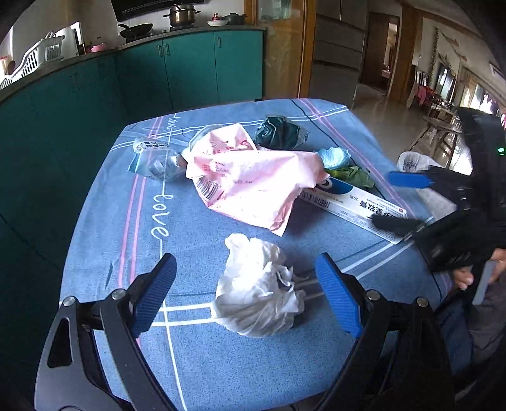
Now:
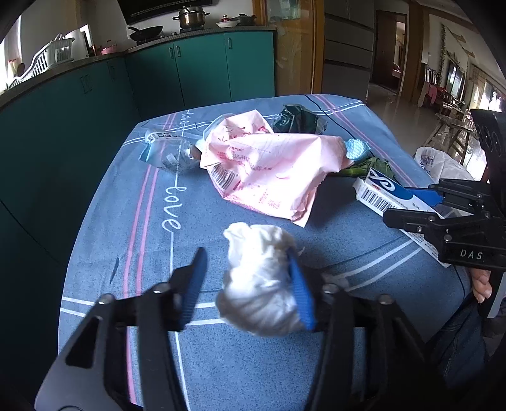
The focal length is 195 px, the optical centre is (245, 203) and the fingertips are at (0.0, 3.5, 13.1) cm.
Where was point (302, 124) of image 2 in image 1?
[284, 135]
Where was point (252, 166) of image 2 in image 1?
[234, 180]
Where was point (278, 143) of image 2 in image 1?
[258, 160]
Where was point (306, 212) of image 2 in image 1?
[283, 222]
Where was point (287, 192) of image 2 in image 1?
[266, 203]
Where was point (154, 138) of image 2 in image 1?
[142, 148]
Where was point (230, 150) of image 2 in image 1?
[214, 163]
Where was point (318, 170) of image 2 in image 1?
[295, 185]
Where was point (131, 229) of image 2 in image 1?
[122, 235]
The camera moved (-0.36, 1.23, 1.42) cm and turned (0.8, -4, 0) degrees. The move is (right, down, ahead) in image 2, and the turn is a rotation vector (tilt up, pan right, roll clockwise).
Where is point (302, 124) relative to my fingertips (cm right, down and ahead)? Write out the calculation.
Same point in image 1: (284, 135)
Lens distortion: too large to triangulate
Estimated depth ≈ 19.8 cm
Right of the camera ≈ 6.4 cm
Down from the camera ≈ -8.8 cm
Offset = (right, down, depth) − fingertips = (6.4, -8.8, 19.8) − (0.0, 3.5, 13.1) = (6.4, -12.3, 6.7) cm
Would closing now pinch that exact spot? no
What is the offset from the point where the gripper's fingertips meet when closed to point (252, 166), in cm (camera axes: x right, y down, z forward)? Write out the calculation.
Same point in image 1: (234, 180)
Lens distortion: small
Corrected for the turn = (234, 180) rotated by (-0.8, 4, 0) degrees = (248, 183)
Disparity in y = 183 − 166 = 17 px
Pixels from centre = 183 − 203 = -20 px
Depth = (focal length × move down − pixels from centre × move ahead) ÷ disparity = (195 × 1.23 − (-20) × 1.42) ÷ 17 = (239.85 − (-28.4)) ÷ 17 = 268.25 ÷ 17 = 15.8 cm
Right of the camera = (x − centre x) × depth ÷ focal length = (252 − 245) × 15.8 ÷ 195 = 0.6 cm
Down from the camera = (y − centre y) × depth ÷ focal length = (166 − 203) × 15.8 ÷ 195 = -3.0 cm
Offset = (right, down, depth) − fingertips = (0.6, -3.0, 15.8) − (0.0, 3.5, 13.1) = (0.6, -6.5, 2.7) cm
Would closing now pinch that exact spot? no
